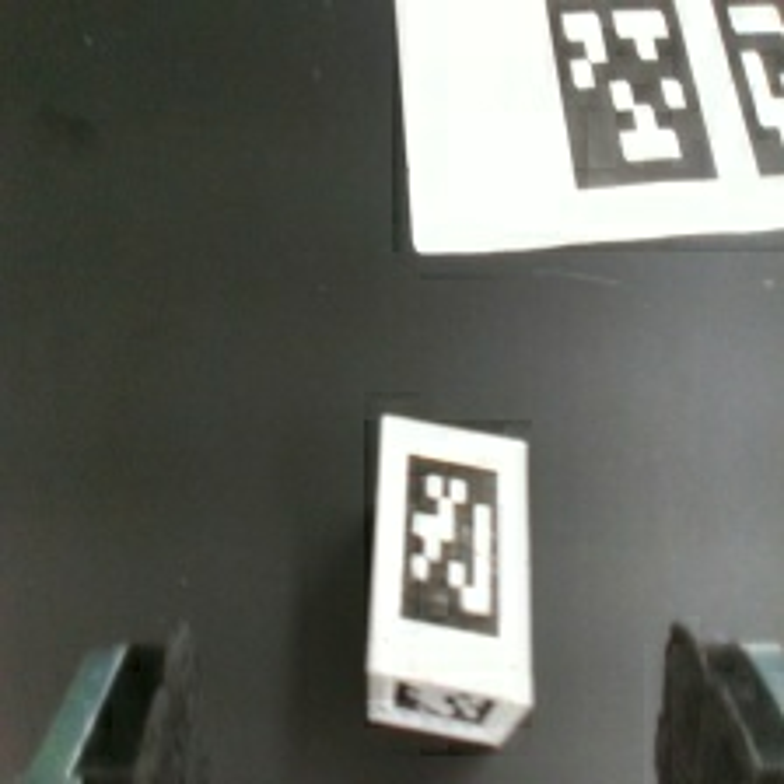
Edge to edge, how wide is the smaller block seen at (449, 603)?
Looks like 0.030 m.
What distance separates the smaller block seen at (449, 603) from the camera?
Around 0.106 m.
